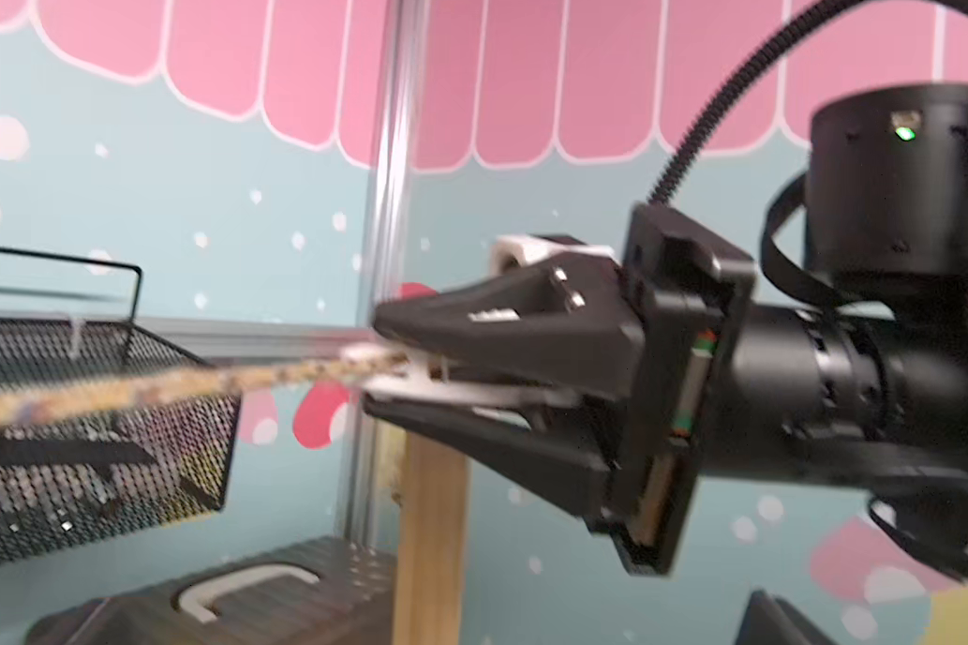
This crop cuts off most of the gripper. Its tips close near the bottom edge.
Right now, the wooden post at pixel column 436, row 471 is 16.3 cm from the gripper tips.
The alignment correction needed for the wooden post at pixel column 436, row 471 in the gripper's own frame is 0.3 cm right and 9.3 cm down.
